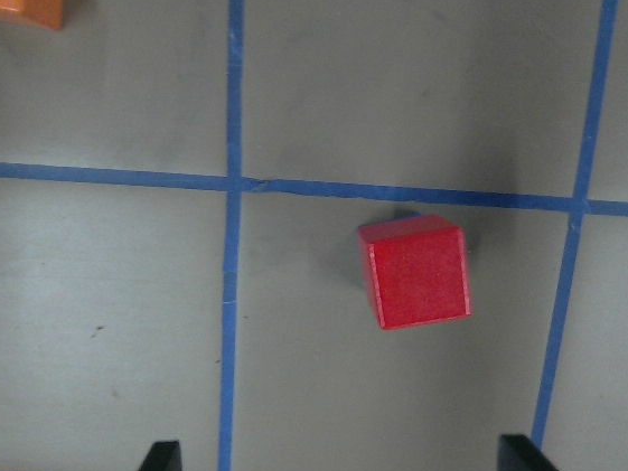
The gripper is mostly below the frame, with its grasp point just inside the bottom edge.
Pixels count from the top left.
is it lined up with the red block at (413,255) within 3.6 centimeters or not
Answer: no
